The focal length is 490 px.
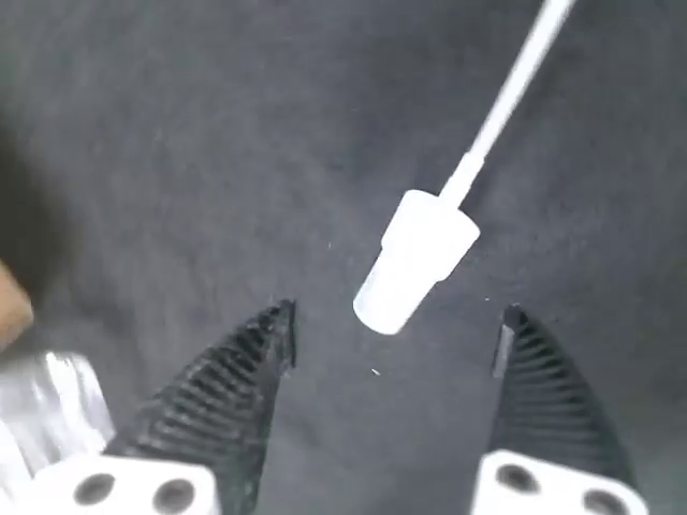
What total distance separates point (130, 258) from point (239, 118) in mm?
62

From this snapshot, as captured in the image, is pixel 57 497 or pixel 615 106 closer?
pixel 57 497

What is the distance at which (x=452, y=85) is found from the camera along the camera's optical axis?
13.4 centimetres

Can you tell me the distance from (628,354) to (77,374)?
196 mm

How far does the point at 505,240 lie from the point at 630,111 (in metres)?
0.048

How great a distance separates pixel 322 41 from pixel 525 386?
0.100 meters

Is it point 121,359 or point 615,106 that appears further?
point 121,359

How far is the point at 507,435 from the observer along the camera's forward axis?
8.6 cm

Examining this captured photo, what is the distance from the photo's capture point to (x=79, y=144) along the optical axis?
0.150 metres

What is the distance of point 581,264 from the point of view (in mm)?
152

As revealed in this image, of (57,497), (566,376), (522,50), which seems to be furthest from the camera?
(522,50)

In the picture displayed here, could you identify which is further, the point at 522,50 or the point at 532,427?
the point at 522,50

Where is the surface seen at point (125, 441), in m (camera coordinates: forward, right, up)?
(0.084, -0.036, -0.032)

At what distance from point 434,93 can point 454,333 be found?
78 mm

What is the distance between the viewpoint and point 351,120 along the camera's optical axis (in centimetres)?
14.0

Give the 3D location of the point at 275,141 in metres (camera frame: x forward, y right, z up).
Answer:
(0.144, -0.018, 0.033)

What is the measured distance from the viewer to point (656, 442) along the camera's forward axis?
0.177m

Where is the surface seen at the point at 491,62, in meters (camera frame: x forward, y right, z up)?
(0.131, 0.041, 0.050)

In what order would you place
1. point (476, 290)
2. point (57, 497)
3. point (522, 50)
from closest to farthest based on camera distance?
point (57, 497), point (522, 50), point (476, 290)

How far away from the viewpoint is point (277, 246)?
15.8 centimetres

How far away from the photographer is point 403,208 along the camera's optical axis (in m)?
0.145

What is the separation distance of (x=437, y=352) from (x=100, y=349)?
123 mm

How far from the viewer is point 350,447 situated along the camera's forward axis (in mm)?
190
